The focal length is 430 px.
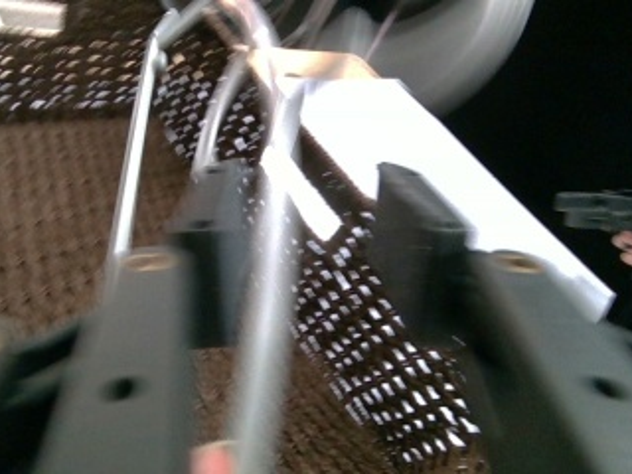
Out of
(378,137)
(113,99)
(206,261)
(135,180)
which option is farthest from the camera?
(378,137)

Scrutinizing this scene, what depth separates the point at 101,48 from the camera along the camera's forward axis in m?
0.319

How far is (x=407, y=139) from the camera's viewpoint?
667 mm

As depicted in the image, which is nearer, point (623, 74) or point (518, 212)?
point (518, 212)

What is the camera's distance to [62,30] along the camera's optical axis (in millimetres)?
291

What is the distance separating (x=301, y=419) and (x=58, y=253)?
0.187 m

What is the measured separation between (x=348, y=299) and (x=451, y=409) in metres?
0.088

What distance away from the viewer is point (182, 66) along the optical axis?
0.350 m

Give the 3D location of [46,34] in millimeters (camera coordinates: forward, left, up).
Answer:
(286, 189, 142)

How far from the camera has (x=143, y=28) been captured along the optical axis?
329 millimetres

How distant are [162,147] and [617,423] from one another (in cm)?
37.4

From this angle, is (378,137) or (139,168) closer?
(139,168)

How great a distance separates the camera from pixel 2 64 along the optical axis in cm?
28.0

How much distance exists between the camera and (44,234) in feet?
0.853

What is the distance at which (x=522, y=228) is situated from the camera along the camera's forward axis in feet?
2.223

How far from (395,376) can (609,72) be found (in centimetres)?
119.7

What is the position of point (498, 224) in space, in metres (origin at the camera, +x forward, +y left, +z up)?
(0.638, -0.262, 0.019)

